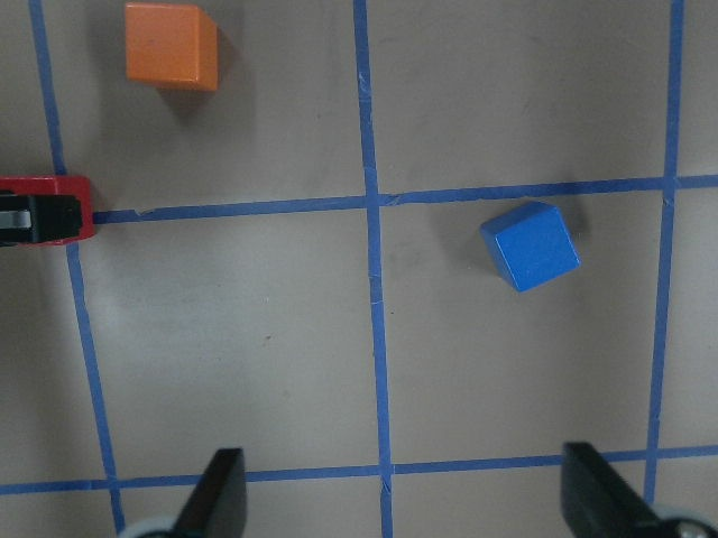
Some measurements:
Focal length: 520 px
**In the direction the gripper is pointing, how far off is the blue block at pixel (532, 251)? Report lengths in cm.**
Approx. 21.8 centimeters.

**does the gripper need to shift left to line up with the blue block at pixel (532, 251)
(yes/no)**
no

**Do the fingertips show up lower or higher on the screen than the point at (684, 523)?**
Higher.

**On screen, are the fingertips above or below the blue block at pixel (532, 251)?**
Below.

